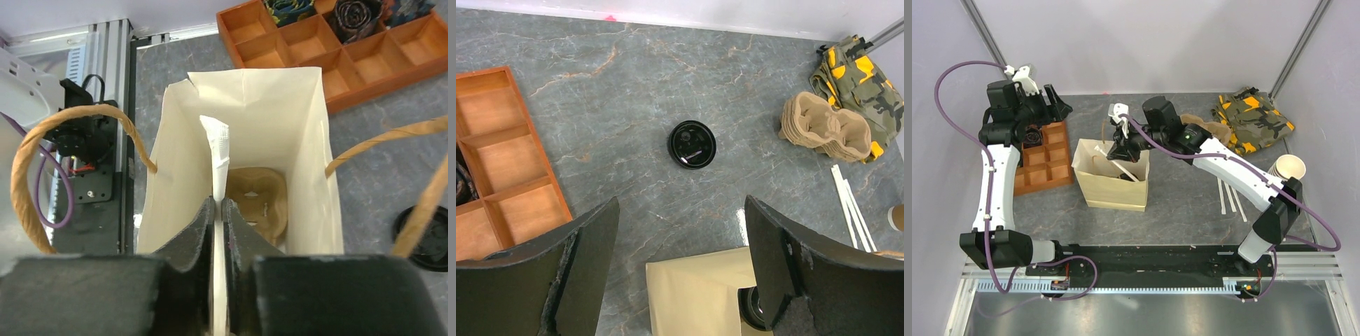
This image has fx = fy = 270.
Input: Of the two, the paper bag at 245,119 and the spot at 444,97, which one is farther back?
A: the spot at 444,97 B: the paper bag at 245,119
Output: A: the spot at 444,97
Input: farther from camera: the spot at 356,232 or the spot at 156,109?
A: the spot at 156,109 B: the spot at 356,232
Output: A: the spot at 156,109
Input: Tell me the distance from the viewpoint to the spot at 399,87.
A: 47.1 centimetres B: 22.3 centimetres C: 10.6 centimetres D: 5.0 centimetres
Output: A: 47.1 centimetres
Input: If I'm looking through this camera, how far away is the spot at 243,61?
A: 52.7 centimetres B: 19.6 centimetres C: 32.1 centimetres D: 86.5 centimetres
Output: A: 52.7 centimetres
